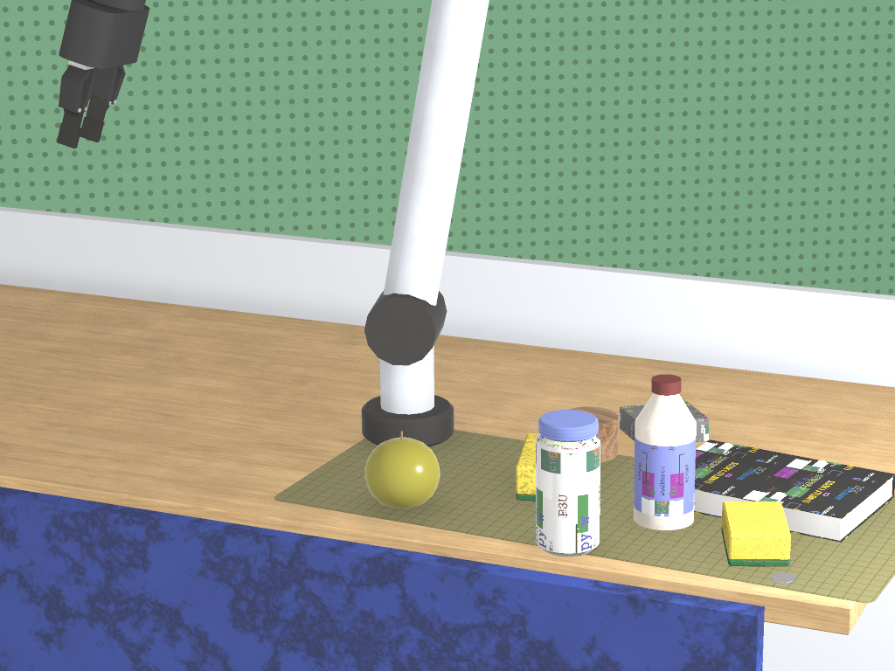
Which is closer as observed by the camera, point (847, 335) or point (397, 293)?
point (397, 293)

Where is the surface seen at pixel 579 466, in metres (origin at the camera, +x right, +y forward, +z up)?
(0.129, 2.166, -0.127)

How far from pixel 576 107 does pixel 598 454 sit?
266.2cm

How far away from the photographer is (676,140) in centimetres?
482.5

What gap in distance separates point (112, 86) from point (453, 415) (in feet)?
1.761

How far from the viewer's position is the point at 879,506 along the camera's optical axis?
2.316 meters

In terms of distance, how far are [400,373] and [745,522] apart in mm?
484

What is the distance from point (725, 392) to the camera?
268.7cm

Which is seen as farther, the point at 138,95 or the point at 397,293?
the point at 138,95

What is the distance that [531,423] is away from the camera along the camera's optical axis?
2.586 metres

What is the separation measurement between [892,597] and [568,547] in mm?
746

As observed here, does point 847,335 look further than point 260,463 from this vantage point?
Yes

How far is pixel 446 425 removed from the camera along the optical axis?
2.518 m

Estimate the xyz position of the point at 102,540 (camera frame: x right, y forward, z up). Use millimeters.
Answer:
(-301, 1938, -179)

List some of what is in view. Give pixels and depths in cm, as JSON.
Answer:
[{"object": "book", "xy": [791, 483], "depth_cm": 231.3}, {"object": "jar", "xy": [567, 482], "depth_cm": 216.9}]

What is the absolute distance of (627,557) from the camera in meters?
2.194

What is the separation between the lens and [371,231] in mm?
4776

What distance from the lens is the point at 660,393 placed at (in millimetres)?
2238
